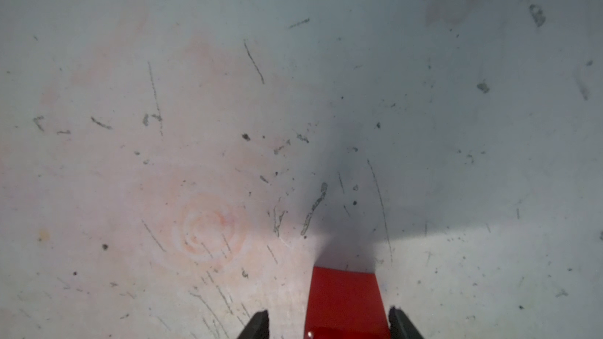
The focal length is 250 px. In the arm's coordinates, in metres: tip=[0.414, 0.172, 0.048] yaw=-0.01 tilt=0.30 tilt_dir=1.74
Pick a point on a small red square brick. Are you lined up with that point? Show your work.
Small red square brick: at (344, 333)
Going straight down, the gripper lands at: (324, 320)
Gap right in the image ≈ 0.007 m
Gap up in the image ≈ 0.004 m
Image right, in the arm's axes = (cos(yaw), sin(yaw)) = (cos(-0.01), sin(-0.01)) = (1.000, -0.010)
Image up, in the arm's axes = (-sin(yaw), cos(yaw)) = (0.010, 1.000)
Move = gap right · image right + gap up · image up = 0.007 · (1.000, -0.010) + 0.004 · (0.010, 1.000) = (0.007, 0.004) m
Goal = tip + move = (0.414, 0.172) + (0.007, 0.004) = (0.421, 0.176) m
Distance to move = √(0.007² + 0.004²) = 0.008 m
Lined up (within 0.02 m)? 0.008 < 0.02, so yes
